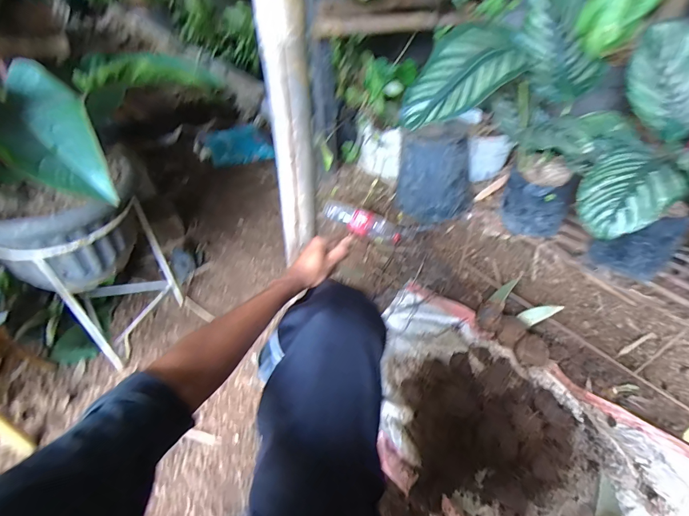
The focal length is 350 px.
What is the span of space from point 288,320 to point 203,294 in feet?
2.483

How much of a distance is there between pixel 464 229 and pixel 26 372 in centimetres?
142.7

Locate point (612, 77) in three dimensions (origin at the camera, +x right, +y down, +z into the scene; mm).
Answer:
(579, -390, 765)

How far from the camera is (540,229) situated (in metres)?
0.868

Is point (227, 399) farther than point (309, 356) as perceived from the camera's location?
Yes

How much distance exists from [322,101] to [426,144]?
18.58 inches

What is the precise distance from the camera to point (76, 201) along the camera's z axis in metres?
0.674

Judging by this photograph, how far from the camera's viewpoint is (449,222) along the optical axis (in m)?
1.431

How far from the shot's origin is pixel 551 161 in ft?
2.807

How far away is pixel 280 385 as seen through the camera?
0.463 meters

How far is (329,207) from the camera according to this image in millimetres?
1415

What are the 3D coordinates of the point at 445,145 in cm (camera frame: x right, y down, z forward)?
(35.3, -39.3, 123.3)

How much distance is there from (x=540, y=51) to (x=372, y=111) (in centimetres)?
88.8

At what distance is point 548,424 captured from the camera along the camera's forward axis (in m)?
0.807

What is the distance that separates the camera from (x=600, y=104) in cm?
80.5

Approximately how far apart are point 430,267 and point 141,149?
1.280 m

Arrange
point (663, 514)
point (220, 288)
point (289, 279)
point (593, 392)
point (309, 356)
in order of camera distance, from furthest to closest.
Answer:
point (220, 288) → point (593, 392) → point (663, 514) → point (289, 279) → point (309, 356)

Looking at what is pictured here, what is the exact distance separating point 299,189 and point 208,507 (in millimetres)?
666

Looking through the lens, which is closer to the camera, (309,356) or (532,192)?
(309,356)

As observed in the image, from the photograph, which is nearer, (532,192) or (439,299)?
(532,192)

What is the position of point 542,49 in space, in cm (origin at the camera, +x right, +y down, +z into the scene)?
(38.1, -40.2, 68.1)

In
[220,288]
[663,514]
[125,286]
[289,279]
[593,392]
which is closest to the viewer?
[289,279]

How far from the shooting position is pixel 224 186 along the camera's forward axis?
1.613 metres
